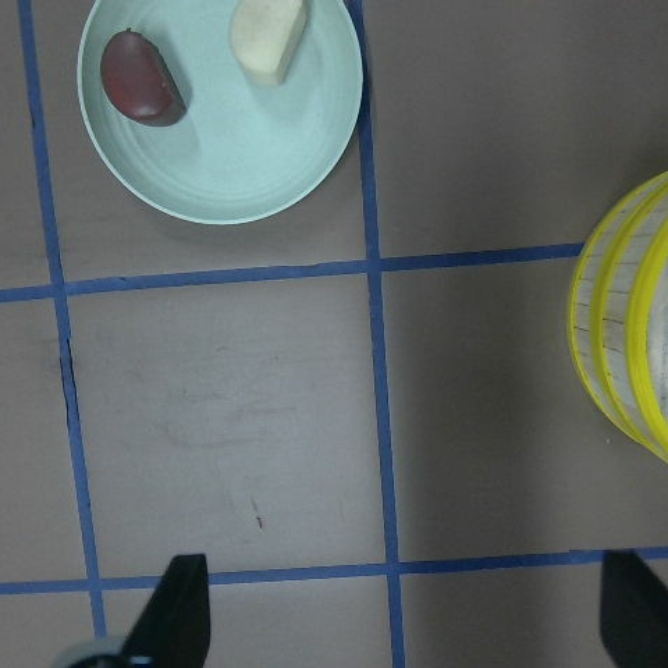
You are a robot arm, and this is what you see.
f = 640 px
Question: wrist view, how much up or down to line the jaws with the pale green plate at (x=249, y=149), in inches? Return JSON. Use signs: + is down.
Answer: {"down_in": -6.3}

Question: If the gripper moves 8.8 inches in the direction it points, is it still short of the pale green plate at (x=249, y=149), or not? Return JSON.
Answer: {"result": true}

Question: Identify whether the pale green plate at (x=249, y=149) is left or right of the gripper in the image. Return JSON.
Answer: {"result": "left"}

